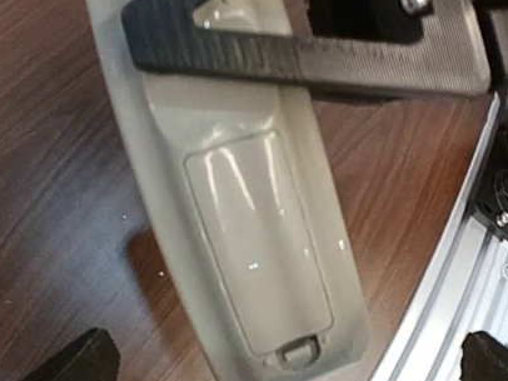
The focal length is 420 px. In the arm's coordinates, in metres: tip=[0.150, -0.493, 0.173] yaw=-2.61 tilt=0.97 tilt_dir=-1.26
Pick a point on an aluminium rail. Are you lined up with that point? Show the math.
Aluminium rail: pixel (437, 330)
Going straight down, the gripper lands at: (278, 359)
Error right in the image ≈ 0.171 m
Error up in the image ≈ 0.015 m
Image right, in the arm's axes = (cos(yaw), sin(yaw)) = (cos(-2.61), sin(-2.61)) = (-0.862, -0.507)
Image up, in the arm's axes = (-sin(yaw), cos(yaw)) = (0.507, -0.862)
Move = error right × image right + error up × image up = 0.171 × (-0.862, -0.507) + 0.015 × (0.507, -0.862) = (-0.140, -0.100) m
Target = tip + move = (0.150, -0.493) + (-0.140, -0.100) = (0.010, -0.593) m
Distance to move = √((-0.140)² + (-0.100)²) = 0.172 m
Lined up (within 0.02 m)? 0.172 ≥ 0.02, so no
